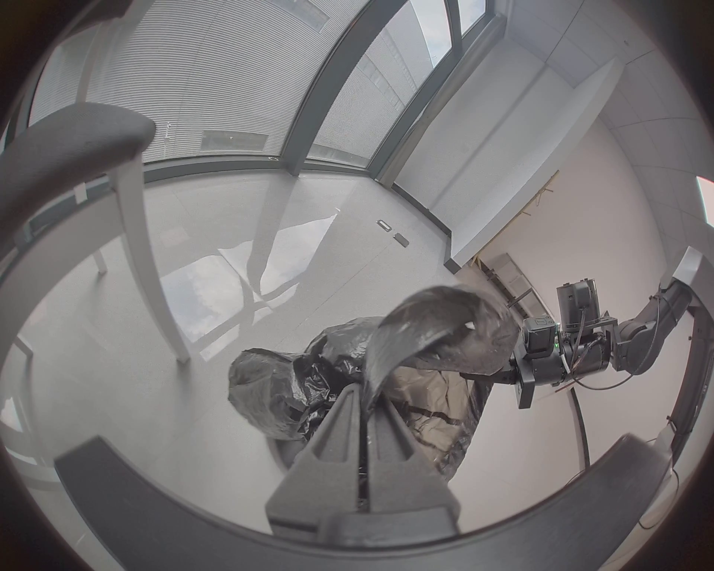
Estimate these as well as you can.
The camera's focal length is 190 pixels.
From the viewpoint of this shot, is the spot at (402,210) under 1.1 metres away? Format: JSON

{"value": false}

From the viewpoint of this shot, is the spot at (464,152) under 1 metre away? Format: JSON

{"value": false}

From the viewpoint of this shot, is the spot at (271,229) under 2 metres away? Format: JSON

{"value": true}

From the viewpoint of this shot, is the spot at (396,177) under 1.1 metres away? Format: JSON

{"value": false}

